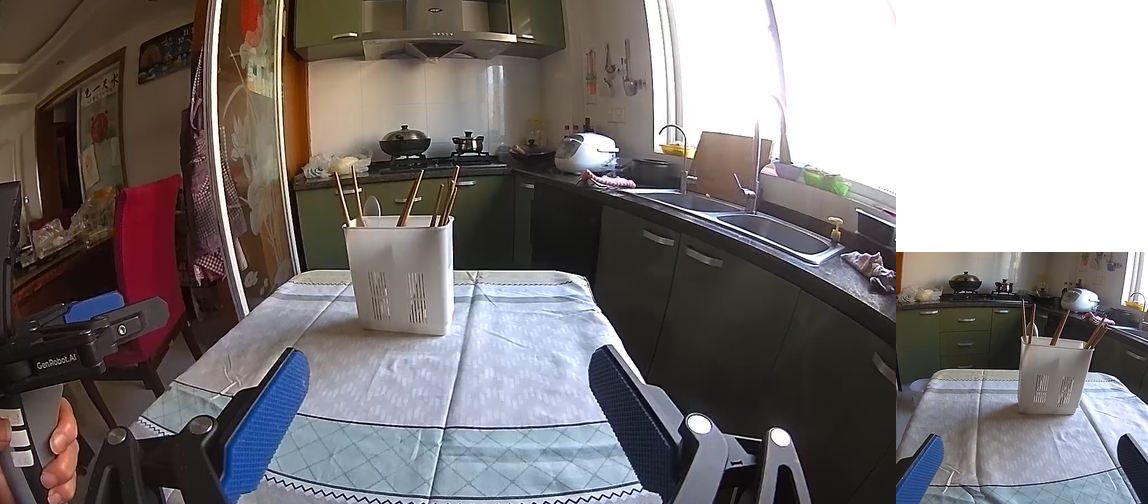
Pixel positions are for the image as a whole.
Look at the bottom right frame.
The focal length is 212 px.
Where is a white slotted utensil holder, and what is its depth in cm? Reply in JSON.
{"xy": [1052, 380], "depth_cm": 42.4}
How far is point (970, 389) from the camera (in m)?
0.526
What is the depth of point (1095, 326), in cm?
126.5
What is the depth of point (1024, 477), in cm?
29.8
